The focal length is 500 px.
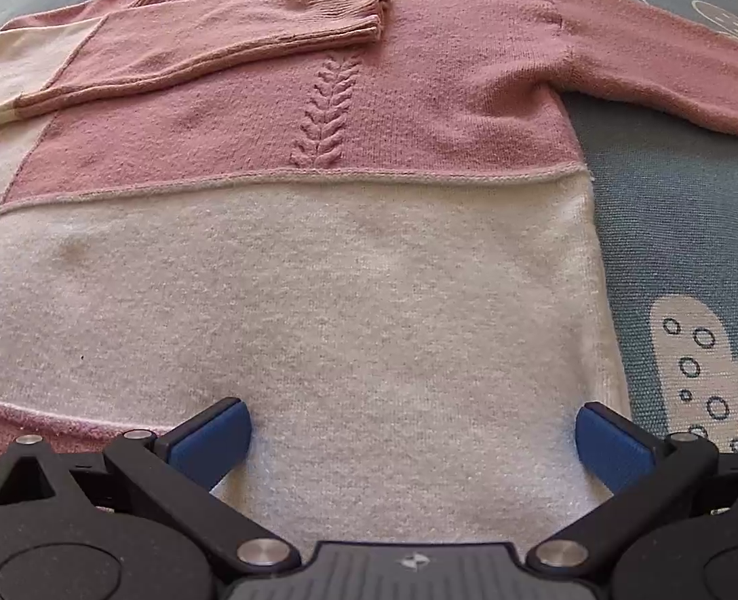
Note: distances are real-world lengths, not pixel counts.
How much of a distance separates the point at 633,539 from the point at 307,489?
95 millimetres

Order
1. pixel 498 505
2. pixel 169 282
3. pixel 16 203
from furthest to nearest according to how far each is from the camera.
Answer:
pixel 16 203 → pixel 169 282 → pixel 498 505

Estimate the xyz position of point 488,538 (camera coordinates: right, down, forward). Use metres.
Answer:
(0.031, 0.064, 0.122)

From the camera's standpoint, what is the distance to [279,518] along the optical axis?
13.0 cm

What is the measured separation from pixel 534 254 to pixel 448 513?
0.299 ft

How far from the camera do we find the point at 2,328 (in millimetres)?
166

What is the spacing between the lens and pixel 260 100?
223 millimetres

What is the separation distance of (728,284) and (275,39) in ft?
0.805

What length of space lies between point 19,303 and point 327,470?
0.144 metres

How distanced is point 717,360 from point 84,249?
9.69 inches

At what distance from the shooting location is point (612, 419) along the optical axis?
108 mm

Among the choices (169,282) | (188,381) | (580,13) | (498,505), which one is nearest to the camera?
(498,505)

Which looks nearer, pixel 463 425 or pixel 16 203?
pixel 463 425

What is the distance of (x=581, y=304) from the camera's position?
0.154 m

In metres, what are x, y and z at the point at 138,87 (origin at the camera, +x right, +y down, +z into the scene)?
(-0.130, -0.116, 0.242)

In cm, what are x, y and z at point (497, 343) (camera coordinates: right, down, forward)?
(4.0, 1.3, 15.3)

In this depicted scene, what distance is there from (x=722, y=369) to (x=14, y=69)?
18.37 inches

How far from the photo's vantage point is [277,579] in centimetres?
5.3

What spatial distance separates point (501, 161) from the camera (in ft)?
0.618

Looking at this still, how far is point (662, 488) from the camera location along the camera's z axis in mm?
66

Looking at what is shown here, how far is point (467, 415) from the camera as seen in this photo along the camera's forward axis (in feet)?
0.466

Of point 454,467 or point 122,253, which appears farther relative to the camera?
point 122,253
